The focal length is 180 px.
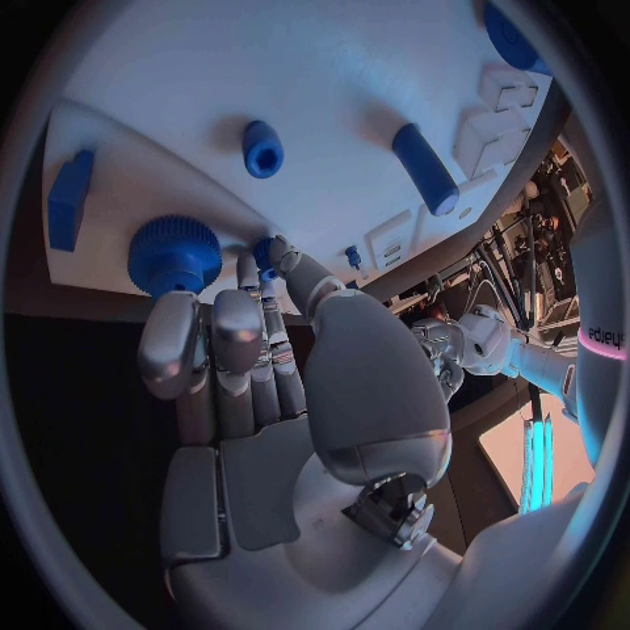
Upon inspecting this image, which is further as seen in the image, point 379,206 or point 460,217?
point 460,217

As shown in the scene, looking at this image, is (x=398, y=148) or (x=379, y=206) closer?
(x=398, y=148)

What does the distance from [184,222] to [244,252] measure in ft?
0.162

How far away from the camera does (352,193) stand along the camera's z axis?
0.099m

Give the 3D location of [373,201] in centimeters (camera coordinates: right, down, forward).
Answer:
(4.6, -6.6, 11.4)

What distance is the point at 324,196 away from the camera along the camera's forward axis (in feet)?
0.307

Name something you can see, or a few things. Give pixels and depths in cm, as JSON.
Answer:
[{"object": "blue gear", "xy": [173, 253], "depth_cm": 7.8}]

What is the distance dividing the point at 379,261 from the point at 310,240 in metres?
0.133

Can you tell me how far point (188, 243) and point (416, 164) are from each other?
0.118 metres

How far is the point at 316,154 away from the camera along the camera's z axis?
67mm

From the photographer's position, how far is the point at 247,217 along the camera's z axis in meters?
0.097

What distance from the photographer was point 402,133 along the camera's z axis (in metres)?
0.061

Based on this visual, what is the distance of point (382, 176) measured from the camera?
0.091 meters

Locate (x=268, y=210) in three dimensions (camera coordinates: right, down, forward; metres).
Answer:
(-0.022, -0.044, 0.087)

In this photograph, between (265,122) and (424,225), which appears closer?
(265,122)

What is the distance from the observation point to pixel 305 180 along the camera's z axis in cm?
7.9

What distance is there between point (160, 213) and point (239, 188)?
0.045m

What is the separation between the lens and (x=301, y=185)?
0.081 metres
